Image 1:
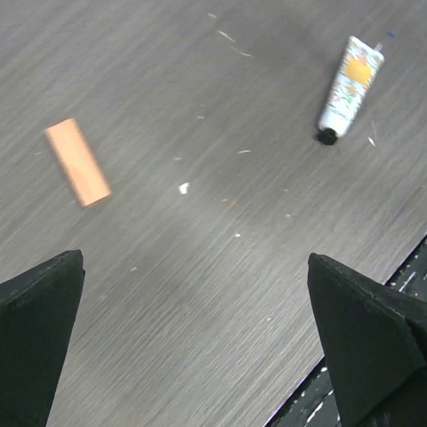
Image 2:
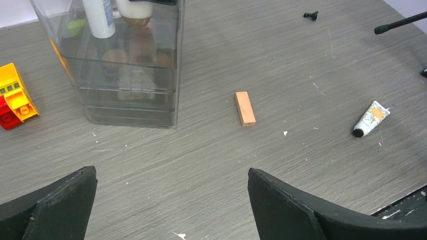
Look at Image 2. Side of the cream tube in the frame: left.
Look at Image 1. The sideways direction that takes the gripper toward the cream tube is right.
